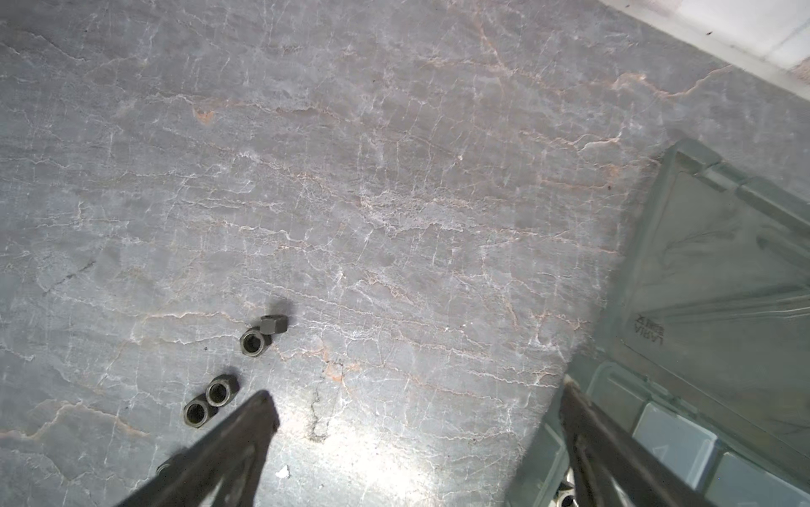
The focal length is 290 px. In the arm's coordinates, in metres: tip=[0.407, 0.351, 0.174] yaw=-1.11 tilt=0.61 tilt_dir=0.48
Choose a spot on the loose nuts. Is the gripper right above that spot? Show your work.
Loose nuts: pixel (253, 341)
Going straight down, the gripper lands at: (418, 338)
Error right in the image ≈ -0.145 m
Error up in the image ≈ -0.004 m
Image right, in the arm's axes = (cos(yaw), sin(yaw)) = (cos(-1.11), sin(-1.11)) = (0.445, -0.896)
Image up, in the arm's axes = (-sin(yaw), cos(yaw)) = (0.896, 0.445)
Move = error right × image right + error up × image up = -0.145 × (0.445, -0.896) + (-0.004) × (0.896, 0.445) = (-0.068, 0.128) m
Target = tip + move = (0.407, 0.351) + (-0.068, 0.128) = (0.339, 0.479) m
Distance to move = √((-0.068)² + 0.128²) = 0.145 m
Lined up (within 0.02 m)? 0.145 ≥ 0.02, so no
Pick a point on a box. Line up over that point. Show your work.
Box: pixel (710, 271)
Going straight down, the gripper lands at: (418, 338)
Error right in the image ≈ 0.261 m
Error up in the image ≈ 0.055 m
Image right, in the arm's axes = (cos(yaw), sin(yaw)) = (cos(-1.11), sin(-1.11)) = (0.445, -0.896)
Image up, in the arm's axes = (-sin(yaw), cos(yaw)) = (0.896, 0.445)
Move = error right × image right + error up × image up = 0.261 × (0.445, -0.896) + 0.055 × (0.896, 0.445) = (0.165, -0.209) m
Target = tip + move = (0.407, 0.351) + (0.165, -0.209) = (0.572, 0.142) m
Distance to move = √(0.165² + (-0.209)²) = 0.266 m
Lined up already (within 0.02 m)? 0.266 ≥ 0.02, so no
